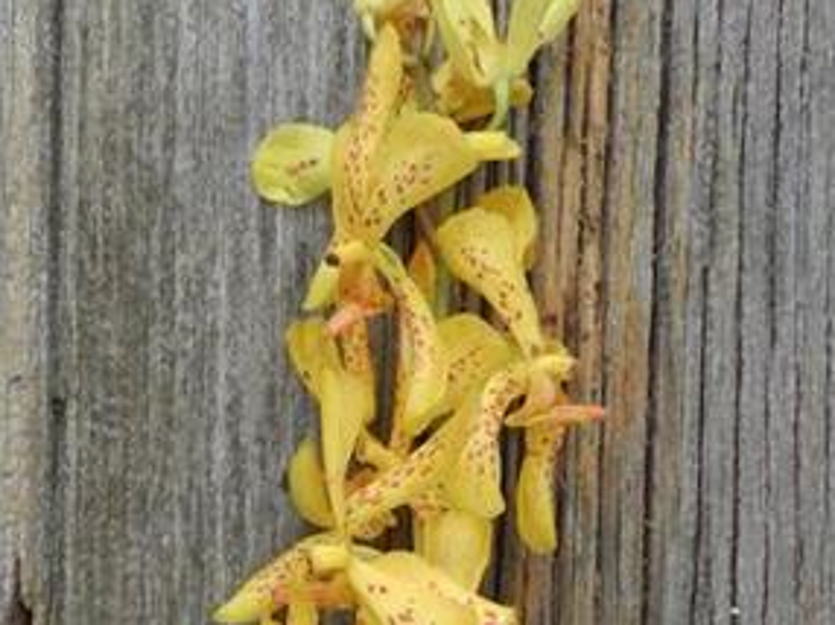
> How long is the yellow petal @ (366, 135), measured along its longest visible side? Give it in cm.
Approximately 3.5 cm.
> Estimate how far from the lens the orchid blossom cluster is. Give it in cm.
Approximately 58.3 cm.
